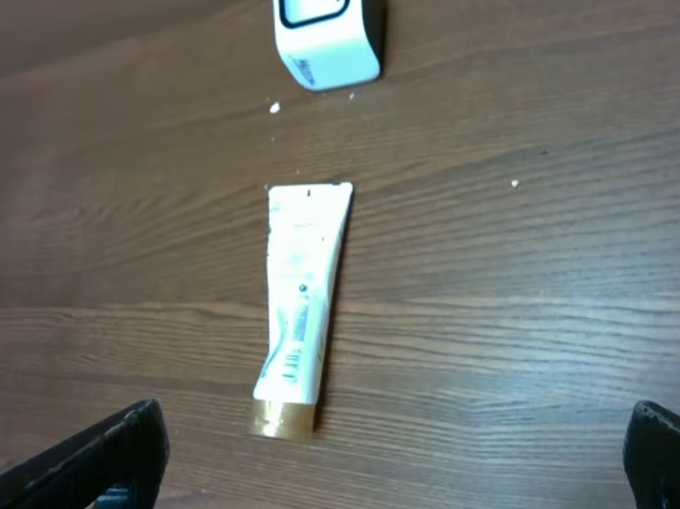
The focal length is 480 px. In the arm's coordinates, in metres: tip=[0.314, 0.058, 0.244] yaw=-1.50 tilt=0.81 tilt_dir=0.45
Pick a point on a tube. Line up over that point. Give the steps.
Tube: pixel (307, 208)
Going straight down, the gripper lands at: (528, 410)
Offset right in the image ≈ -0.176 m
Offset up in the image ≈ 0.169 m
Image right, in the arm's axes = (cos(yaw), sin(yaw)) = (cos(-1.50), sin(-1.50)) = (0.071, -0.997)
Image up, in the arm's axes = (-sin(yaw), cos(yaw)) = (0.997, 0.071)
Move = offset right * image right + offset up * image up = -0.176 * (0.071, -0.997) + 0.169 * (0.997, 0.071) = (0.156, 0.187) m
Goal = tip + move = (0.314, 0.058) + (0.156, 0.187) = (0.470, 0.245) m
Length of the move = sqrt(0.156^2 + 0.187^2) = 0.244 m
Lined up before moving (within 0.02 m)? 0.244 >= 0.02, so no
